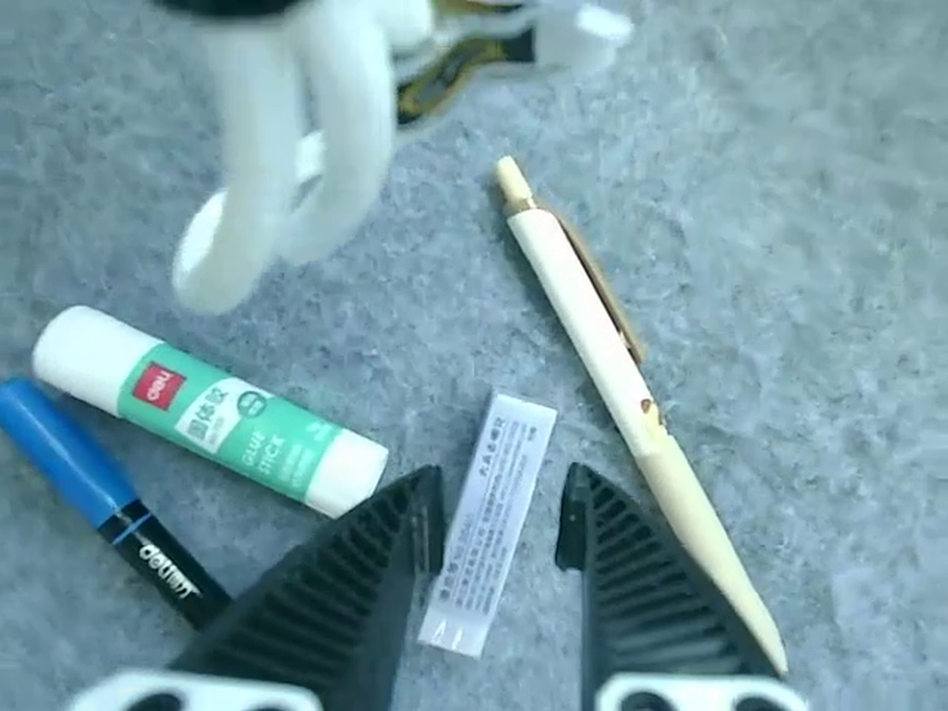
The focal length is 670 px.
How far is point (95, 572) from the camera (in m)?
0.169
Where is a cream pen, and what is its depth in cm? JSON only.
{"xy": [613, 385], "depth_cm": 15.8}
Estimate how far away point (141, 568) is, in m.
0.155
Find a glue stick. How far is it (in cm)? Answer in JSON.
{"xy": [206, 422], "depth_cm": 15.0}
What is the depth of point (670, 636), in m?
0.084
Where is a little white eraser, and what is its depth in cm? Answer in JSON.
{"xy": [491, 535], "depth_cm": 15.4}
